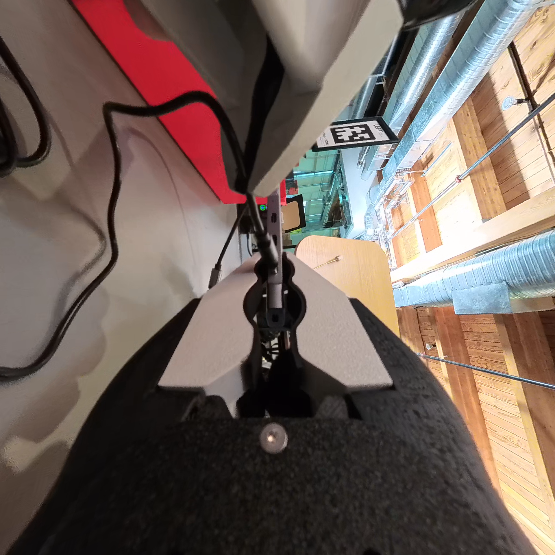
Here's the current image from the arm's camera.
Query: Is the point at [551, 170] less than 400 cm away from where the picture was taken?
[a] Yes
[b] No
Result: [a] Yes
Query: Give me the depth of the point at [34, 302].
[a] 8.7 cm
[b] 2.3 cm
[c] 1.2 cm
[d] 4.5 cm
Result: [a] 8.7 cm
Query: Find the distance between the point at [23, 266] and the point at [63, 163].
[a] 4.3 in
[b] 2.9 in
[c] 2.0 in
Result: [c] 2.0 in
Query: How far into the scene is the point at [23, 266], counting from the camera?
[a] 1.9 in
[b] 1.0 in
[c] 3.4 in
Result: [c] 3.4 in
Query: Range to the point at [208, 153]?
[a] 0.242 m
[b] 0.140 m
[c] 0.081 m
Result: [a] 0.242 m
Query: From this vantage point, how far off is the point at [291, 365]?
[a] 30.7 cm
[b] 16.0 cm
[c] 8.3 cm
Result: [c] 8.3 cm
